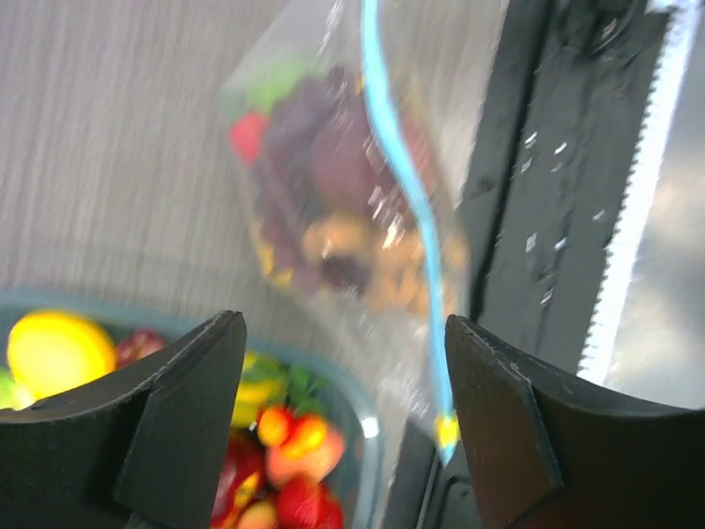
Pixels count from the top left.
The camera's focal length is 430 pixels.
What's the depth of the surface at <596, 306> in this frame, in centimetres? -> That's 39.7 centimetres.
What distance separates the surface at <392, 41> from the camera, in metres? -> The surface at <392, 41> sits about 0.385 metres away.
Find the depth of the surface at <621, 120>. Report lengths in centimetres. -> Maybe 38.9 centimetres.
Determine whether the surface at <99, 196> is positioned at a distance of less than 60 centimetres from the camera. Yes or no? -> yes
